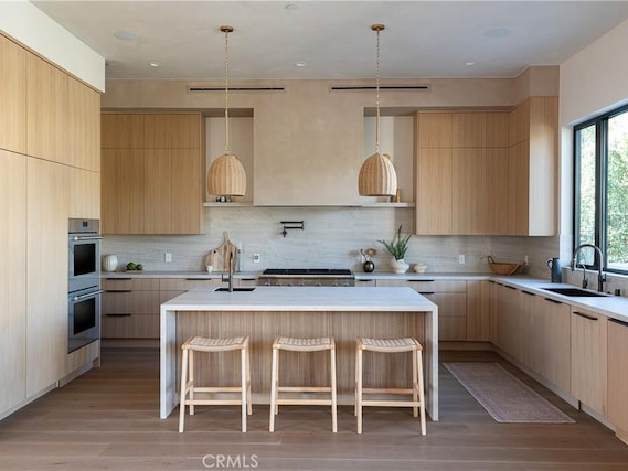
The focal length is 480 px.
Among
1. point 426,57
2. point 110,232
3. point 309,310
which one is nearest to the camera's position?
point 309,310

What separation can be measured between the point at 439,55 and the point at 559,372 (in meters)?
3.06

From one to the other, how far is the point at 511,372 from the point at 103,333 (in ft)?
14.5

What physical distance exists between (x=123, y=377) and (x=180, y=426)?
1505 millimetres

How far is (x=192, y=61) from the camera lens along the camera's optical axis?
4845mm

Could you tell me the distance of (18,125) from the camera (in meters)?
3.39

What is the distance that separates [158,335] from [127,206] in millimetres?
1569

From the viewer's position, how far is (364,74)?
533 centimetres

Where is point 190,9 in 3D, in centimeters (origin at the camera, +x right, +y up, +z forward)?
(-95, 174, 369)

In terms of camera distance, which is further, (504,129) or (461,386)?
(504,129)

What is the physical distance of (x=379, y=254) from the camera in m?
6.05

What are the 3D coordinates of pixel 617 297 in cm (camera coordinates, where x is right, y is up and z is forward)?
(239, -49, 387)

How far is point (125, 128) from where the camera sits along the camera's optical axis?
5.69 m

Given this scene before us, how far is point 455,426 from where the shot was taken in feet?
11.1

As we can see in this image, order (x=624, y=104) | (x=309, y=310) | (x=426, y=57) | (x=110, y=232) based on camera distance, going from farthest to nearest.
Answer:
(x=110, y=232) > (x=426, y=57) > (x=624, y=104) > (x=309, y=310)

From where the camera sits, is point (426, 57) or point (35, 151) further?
point (426, 57)

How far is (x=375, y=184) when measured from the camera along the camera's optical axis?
3630 mm

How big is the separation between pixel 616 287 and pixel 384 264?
8.44ft

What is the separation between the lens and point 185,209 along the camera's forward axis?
5.68m

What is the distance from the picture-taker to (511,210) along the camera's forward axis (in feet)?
18.2

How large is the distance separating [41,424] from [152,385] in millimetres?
988

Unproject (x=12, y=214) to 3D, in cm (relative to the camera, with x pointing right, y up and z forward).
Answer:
(-210, 15, 333)

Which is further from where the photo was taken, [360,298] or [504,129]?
[504,129]
